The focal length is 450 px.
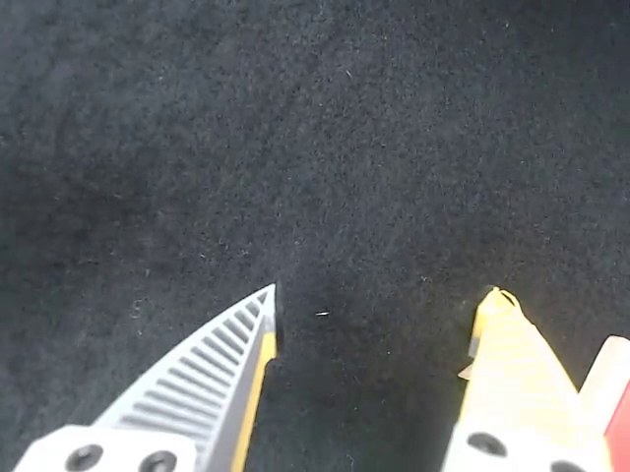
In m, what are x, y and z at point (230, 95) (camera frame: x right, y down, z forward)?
(-0.027, -0.050, 0.166)

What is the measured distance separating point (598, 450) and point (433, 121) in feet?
0.43

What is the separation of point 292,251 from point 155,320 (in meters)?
0.05

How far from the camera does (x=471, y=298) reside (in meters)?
0.17

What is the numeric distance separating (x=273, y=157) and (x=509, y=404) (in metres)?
0.11

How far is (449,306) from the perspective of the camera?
171mm

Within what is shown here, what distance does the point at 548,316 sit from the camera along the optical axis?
178 mm

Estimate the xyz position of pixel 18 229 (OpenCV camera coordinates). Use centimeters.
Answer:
(-9.4, 0.0, 14.7)

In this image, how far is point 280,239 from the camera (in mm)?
162

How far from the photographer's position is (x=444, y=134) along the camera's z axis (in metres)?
0.18

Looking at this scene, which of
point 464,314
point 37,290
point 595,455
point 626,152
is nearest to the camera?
point 595,455

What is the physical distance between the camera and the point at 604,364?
6.94 inches

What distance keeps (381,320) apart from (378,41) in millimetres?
109

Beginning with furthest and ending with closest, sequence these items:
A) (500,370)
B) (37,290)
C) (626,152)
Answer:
1. (626,152)
2. (37,290)
3. (500,370)

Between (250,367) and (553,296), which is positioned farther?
(553,296)

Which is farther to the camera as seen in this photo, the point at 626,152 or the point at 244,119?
the point at 626,152

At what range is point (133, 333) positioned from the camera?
5.89 inches

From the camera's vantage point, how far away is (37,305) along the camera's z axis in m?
0.15

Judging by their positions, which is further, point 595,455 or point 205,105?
point 205,105

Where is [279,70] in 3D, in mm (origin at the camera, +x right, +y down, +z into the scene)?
(-10, -61, 170)

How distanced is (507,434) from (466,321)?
102mm

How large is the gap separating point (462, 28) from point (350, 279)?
115 mm

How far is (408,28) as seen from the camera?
18.2 cm
